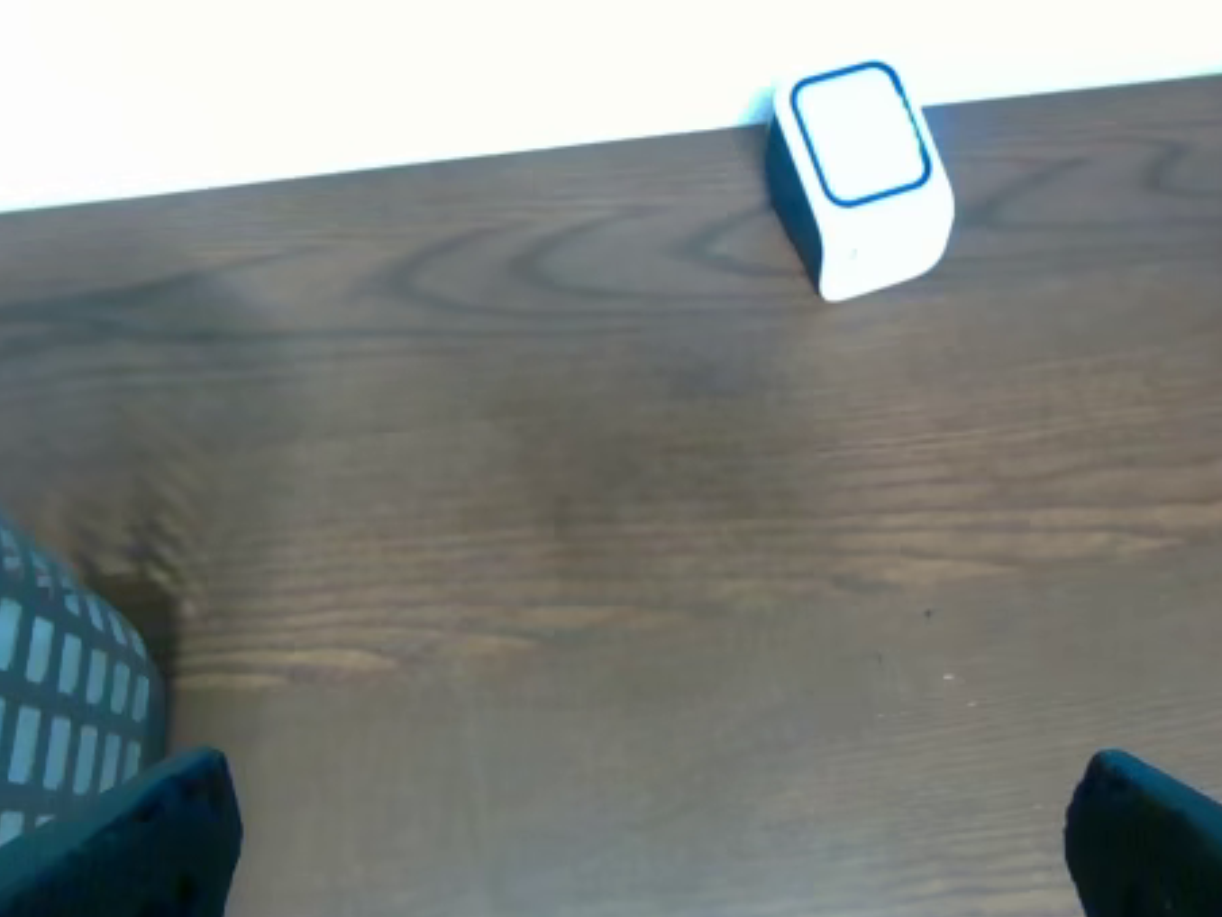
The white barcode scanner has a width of 10.1 cm.
